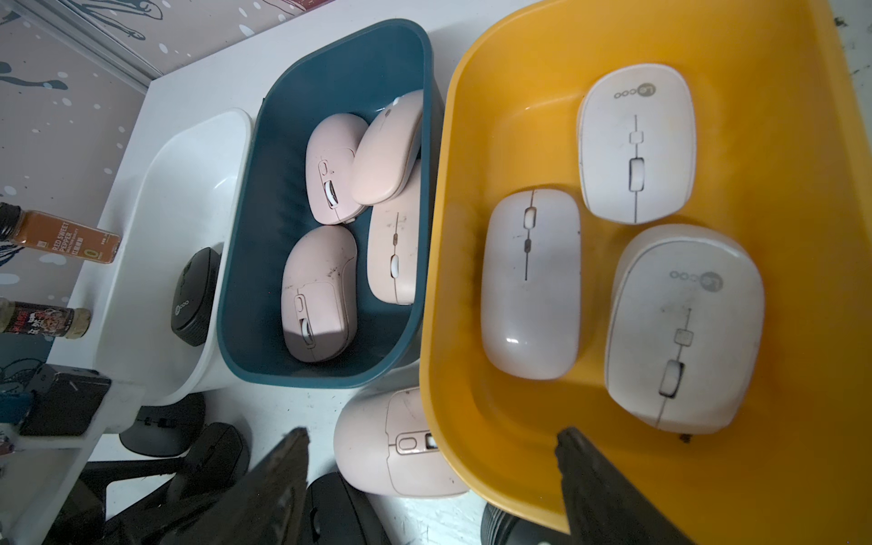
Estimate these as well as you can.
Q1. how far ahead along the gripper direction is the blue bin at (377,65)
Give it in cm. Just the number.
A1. 23.6

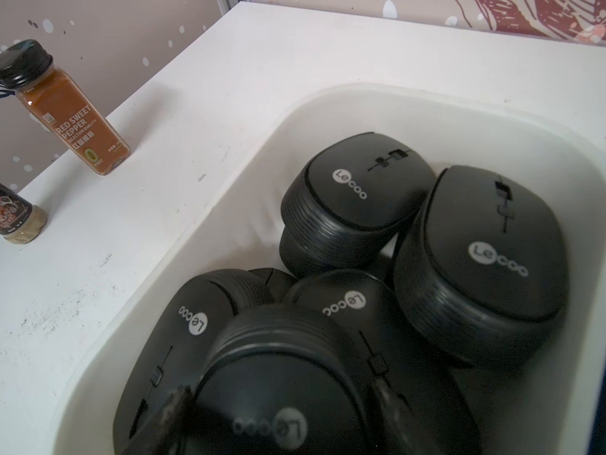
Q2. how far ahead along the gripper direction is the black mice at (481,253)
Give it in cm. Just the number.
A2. 3.2

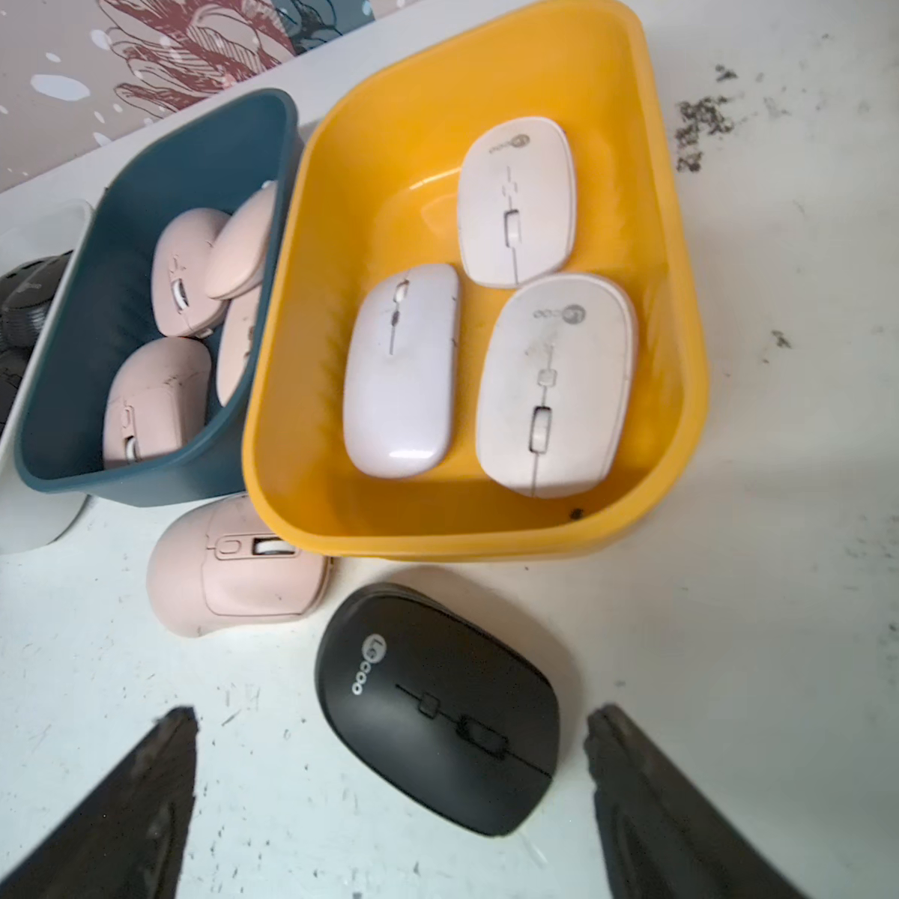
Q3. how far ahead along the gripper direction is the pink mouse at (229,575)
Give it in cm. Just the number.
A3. 11.1

